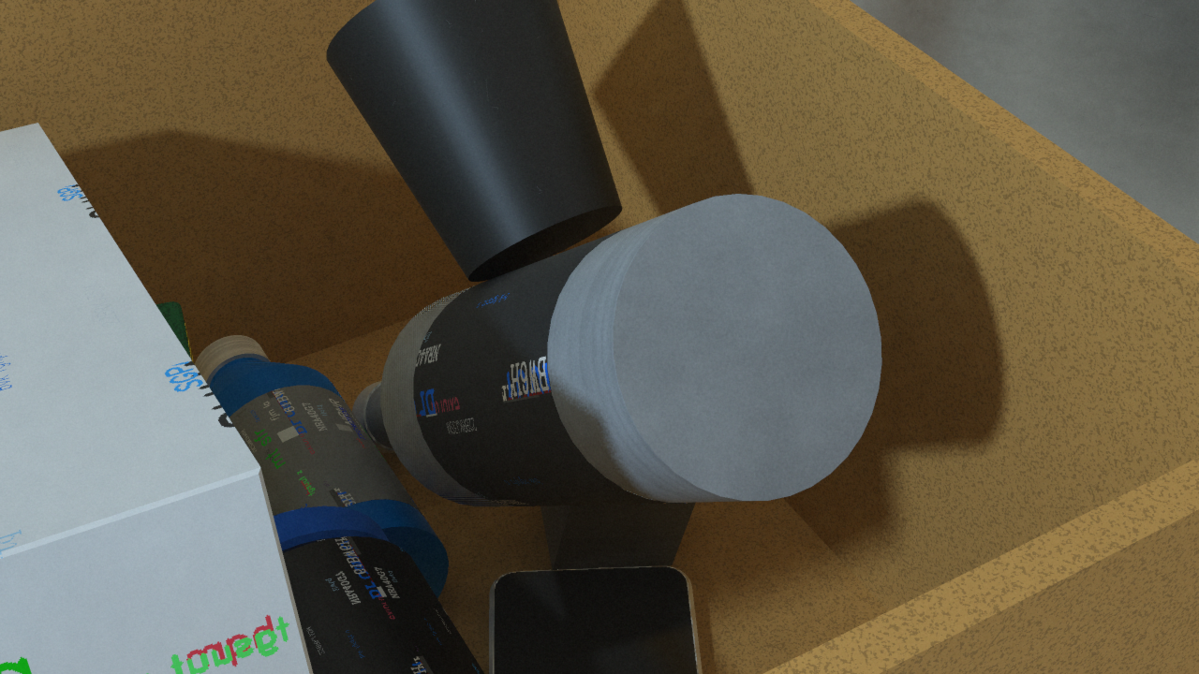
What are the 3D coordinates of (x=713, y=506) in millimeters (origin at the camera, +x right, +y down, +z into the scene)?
(45, 68, 647)

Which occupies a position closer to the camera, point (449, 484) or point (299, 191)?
point (449, 484)

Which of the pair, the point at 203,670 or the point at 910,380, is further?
the point at 910,380

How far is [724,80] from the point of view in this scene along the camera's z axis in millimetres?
581

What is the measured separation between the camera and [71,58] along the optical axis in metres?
0.580

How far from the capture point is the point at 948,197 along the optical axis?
48.8 cm

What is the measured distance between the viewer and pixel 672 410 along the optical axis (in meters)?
0.388

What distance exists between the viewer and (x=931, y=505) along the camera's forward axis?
555mm

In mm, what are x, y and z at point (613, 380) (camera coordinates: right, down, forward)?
(3, 10, 385)

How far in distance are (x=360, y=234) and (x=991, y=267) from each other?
1.004 feet

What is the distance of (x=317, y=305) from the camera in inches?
27.73

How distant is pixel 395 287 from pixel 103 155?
0.155 m

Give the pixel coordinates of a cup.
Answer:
[481, 124]

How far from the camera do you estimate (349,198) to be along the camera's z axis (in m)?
0.680

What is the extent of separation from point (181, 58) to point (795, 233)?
11.52 inches

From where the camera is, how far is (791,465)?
400 millimetres

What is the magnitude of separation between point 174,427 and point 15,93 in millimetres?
306

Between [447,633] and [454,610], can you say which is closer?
[447,633]
